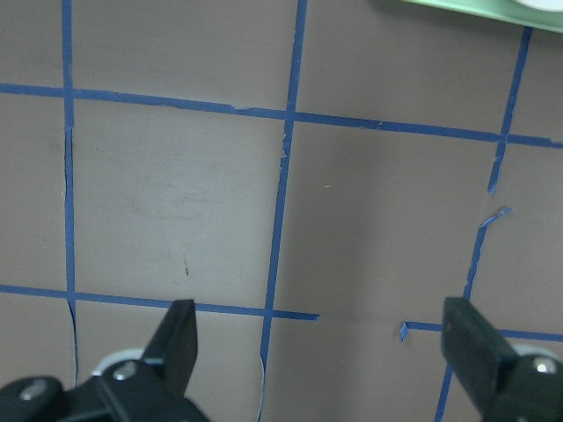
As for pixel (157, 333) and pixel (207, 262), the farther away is pixel (207, 262).
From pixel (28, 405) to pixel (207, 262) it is 40 cm.
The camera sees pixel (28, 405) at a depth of 9 cm.
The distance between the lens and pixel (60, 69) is 43 cm.
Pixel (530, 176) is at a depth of 47 cm.
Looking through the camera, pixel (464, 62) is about 44 cm away.
